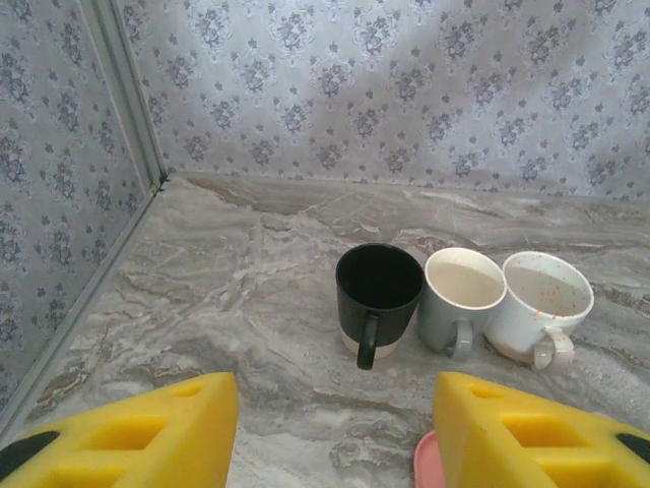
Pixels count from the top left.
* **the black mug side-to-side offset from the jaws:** Right 4.8 centimeters.
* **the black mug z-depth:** 44.2 centimeters.
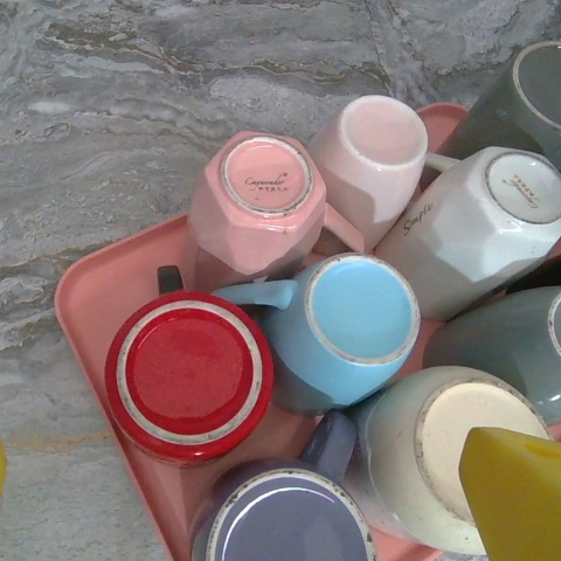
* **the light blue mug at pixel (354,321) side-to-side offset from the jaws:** Right 5.9 centimeters.
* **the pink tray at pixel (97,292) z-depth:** 31.7 centimeters.
